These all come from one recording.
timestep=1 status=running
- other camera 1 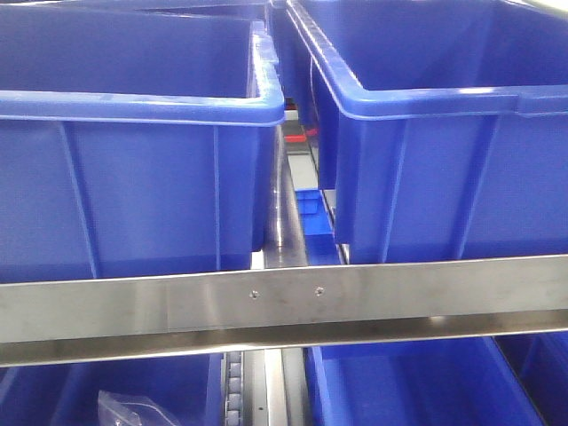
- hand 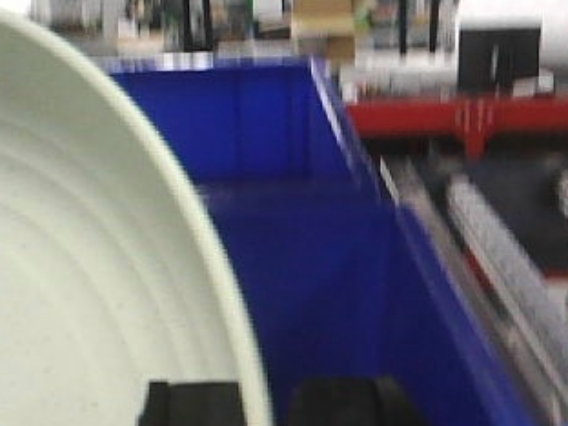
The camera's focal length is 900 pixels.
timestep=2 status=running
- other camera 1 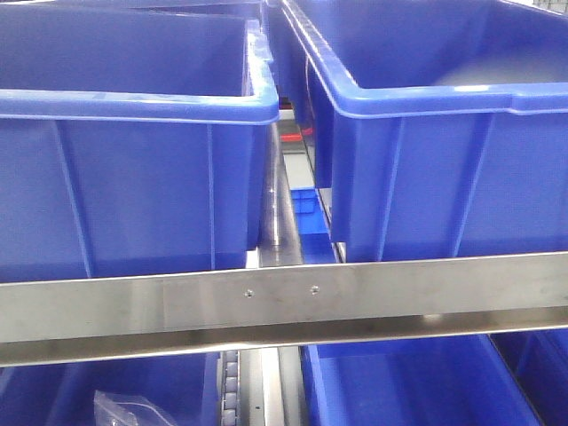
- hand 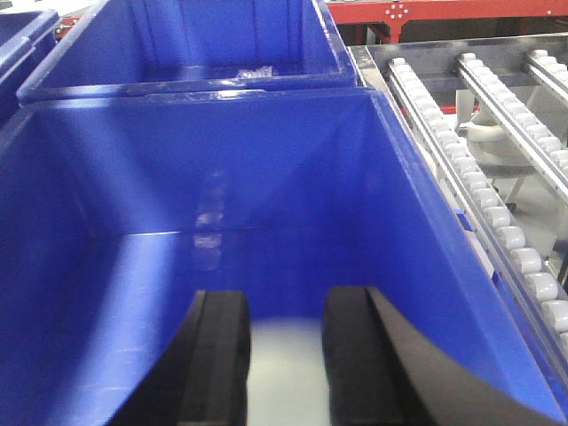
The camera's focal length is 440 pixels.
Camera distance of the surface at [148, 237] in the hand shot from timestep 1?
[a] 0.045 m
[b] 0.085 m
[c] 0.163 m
[c]
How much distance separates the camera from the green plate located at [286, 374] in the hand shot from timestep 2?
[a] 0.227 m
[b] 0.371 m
[b]
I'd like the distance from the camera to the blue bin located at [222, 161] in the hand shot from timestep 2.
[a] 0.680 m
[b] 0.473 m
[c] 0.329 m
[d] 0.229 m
[b]
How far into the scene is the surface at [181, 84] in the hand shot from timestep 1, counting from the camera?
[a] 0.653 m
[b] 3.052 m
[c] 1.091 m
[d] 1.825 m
[c]
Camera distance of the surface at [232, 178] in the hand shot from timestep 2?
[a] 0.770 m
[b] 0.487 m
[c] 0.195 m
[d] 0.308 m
[b]
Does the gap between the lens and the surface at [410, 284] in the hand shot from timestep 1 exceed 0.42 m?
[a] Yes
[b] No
[a]
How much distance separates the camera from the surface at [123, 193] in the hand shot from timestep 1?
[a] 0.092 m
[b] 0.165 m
[b]
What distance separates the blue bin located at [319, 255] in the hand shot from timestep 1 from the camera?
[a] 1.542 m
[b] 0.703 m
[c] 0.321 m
[b]
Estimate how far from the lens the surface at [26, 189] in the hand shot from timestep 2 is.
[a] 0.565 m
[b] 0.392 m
[b]
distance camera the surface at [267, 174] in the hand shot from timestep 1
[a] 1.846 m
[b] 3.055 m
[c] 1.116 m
[c]
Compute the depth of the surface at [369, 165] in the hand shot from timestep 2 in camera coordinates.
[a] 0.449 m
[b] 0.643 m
[a]
